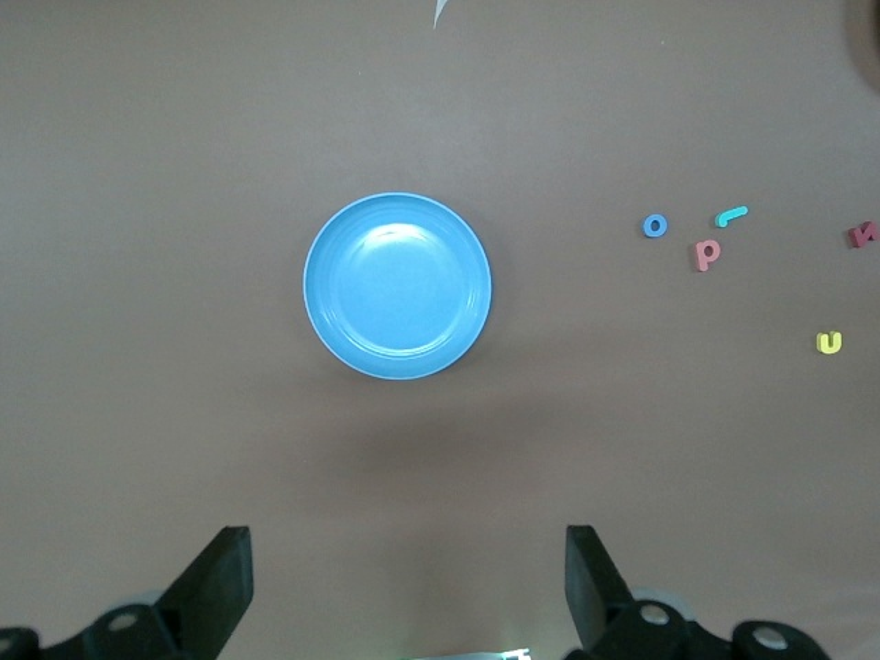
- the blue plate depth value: 23 in
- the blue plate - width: 8 in
